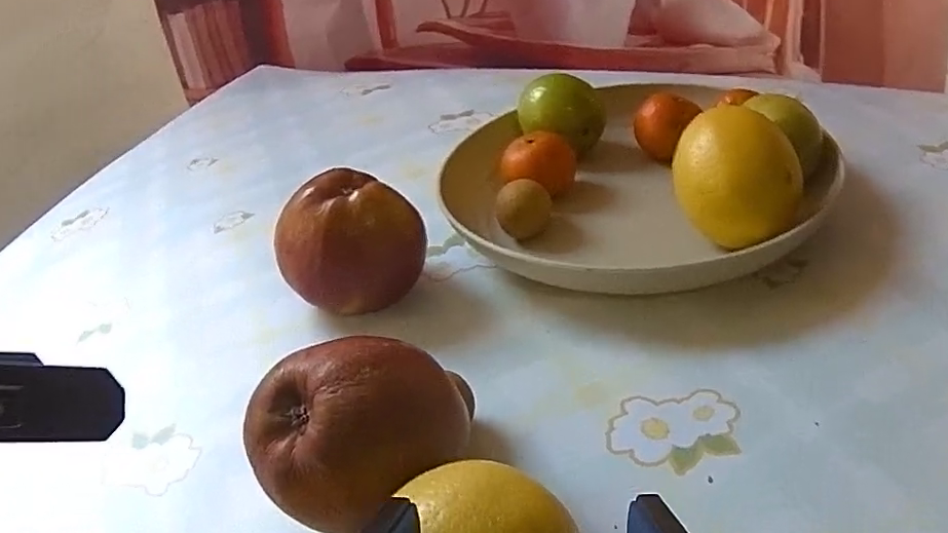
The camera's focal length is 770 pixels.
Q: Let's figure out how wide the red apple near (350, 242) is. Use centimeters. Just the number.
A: 6.5
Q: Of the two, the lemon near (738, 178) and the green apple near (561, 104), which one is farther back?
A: green apple
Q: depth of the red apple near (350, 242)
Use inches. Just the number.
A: 12.1
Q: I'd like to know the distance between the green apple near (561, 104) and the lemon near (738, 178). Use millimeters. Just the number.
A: 130
